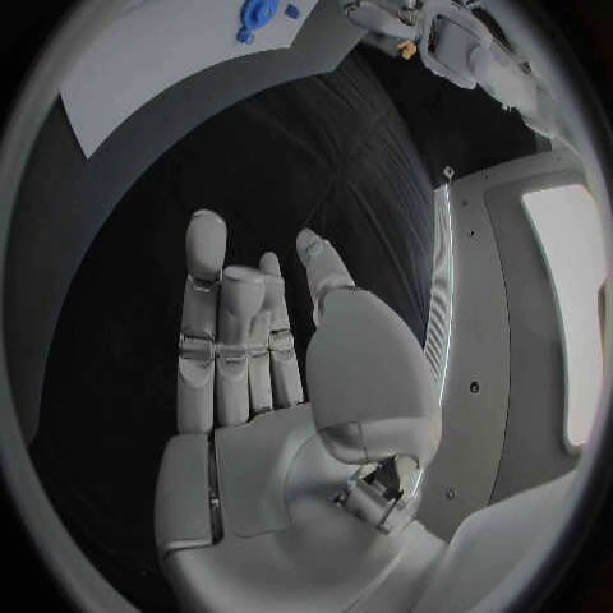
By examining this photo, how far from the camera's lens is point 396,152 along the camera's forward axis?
4.170 feet

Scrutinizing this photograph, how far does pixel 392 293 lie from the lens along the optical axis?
3.452ft

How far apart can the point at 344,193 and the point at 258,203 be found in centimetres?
50.5

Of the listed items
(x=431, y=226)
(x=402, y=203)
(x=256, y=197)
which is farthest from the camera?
(x=431, y=226)

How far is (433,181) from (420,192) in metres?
1.095

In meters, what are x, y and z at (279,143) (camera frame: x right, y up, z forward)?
(-0.095, 0.561, 0.614)

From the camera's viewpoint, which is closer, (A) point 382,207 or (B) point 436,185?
(A) point 382,207

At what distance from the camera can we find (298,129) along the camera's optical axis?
26.61 inches

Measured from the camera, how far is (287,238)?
2.078 feet

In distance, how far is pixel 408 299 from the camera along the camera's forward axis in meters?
1.182

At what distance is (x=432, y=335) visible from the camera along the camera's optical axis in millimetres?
1363

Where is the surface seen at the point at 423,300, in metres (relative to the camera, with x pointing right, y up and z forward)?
(1.145, 0.035, 1.366)

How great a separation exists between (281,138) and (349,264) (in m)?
0.577

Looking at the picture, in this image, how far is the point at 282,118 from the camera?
24.60 inches

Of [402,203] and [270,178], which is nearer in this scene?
[270,178]

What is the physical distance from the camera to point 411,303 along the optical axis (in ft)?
3.996

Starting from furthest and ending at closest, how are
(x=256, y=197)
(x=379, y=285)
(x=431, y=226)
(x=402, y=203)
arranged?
(x=431, y=226), (x=402, y=203), (x=379, y=285), (x=256, y=197)

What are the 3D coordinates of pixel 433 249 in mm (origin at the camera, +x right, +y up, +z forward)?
(1570, 530, 1634)

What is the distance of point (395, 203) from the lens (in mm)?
1146

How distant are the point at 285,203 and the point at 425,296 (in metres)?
1.520

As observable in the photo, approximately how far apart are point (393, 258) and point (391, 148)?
94.5cm

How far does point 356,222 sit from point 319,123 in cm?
51.6

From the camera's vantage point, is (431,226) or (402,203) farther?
(431,226)
